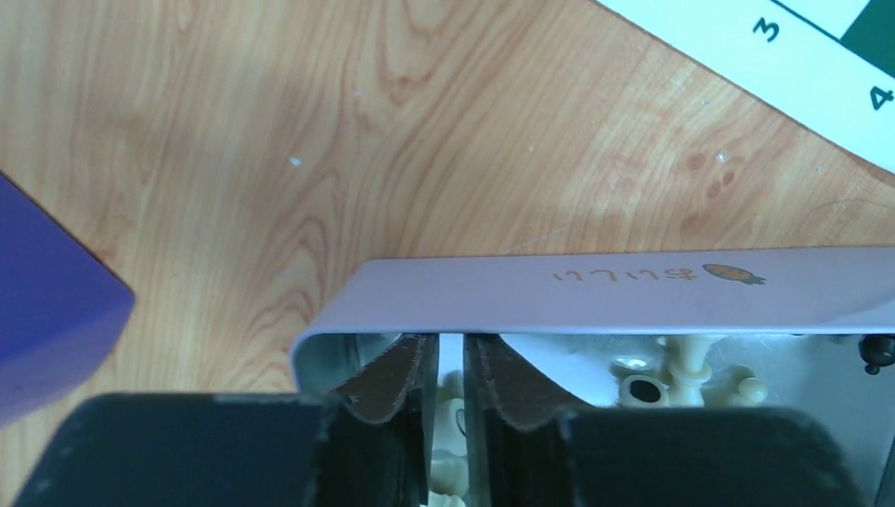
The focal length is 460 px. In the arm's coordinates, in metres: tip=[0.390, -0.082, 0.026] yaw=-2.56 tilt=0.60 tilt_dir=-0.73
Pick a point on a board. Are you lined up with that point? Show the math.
Board: pixel (800, 50)
Spot straight below the gripper: (457, 296)
Gap right in the picture ≈ 0.093 m
Gap up in the picture ≈ 0.080 m
Picture right, in the arm's axes = (cos(yaw), sin(yaw)) = (cos(-2.56), sin(-2.56)) = (-0.836, -0.549)
Picture up, in the arm's axes = (-sin(yaw), cos(yaw)) = (0.549, -0.836)
Move = gap right · picture right + gap up · picture up = 0.093 · (-0.836, -0.549) + 0.080 · (0.549, -0.836) = (-0.034, -0.118) m
Target = tip + move = (0.390, -0.082) + (-0.034, -0.118) = (0.356, -0.200) m
Length of the move = √((-0.034)² + (-0.118)²) = 0.123 m
Lined up (within 0.02 m)? 0.123 ≥ 0.02, so no
